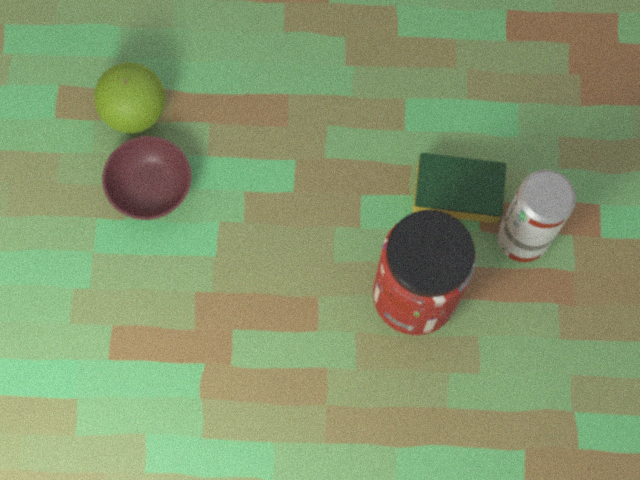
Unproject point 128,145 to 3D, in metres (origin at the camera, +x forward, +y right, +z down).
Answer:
(1.240, -0.195, -0.096)

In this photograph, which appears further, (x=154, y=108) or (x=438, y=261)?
(x=154, y=108)

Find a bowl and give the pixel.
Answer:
(146,178)

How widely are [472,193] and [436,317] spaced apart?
154 millimetres

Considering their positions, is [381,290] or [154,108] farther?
[154,108]

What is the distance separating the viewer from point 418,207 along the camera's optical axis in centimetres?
123.3

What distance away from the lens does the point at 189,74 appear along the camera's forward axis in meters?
1.294

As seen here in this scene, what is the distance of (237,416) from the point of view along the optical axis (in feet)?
3.889

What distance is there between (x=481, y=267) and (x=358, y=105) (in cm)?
21.6

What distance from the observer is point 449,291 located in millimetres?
1073

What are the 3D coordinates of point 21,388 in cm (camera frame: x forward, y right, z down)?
(118.9, -29.2, 14.5)

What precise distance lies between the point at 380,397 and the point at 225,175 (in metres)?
0.280

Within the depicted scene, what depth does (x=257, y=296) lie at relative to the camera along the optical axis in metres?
1.222

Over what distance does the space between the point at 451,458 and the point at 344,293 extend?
194mm

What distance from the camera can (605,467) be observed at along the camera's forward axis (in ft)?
3.864

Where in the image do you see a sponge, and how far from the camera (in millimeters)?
(460,187), 1232 millimeters

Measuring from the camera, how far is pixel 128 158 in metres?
1.250

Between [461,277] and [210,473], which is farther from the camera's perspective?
[210,473]

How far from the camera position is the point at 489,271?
1235 mm
